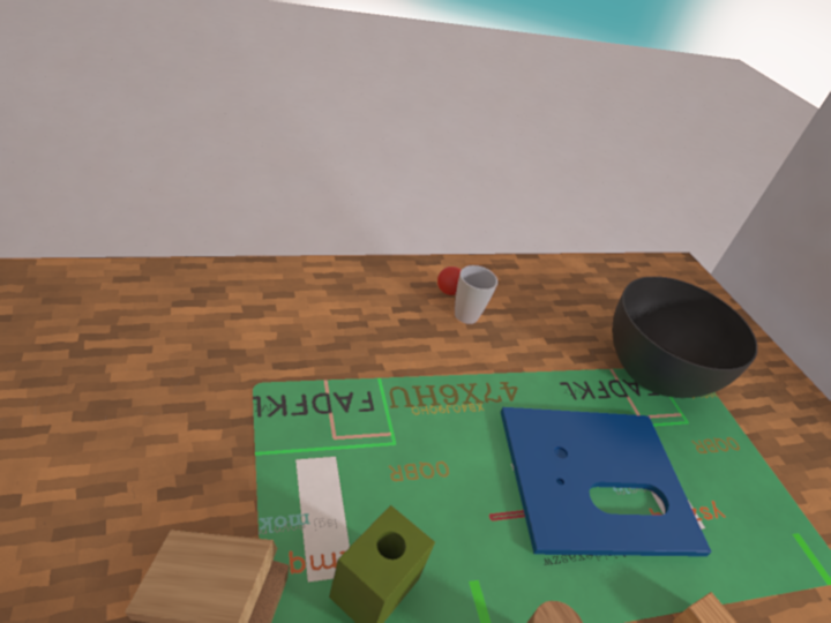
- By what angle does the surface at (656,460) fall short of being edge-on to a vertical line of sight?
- 90 deg
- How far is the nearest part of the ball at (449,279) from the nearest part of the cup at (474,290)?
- 0.4 inches
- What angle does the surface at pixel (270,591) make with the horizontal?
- 1 deg
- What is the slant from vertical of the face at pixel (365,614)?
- 0 deg
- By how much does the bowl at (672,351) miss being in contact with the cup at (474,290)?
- 6.1 inches
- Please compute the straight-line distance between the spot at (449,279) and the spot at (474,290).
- 2.6 inches
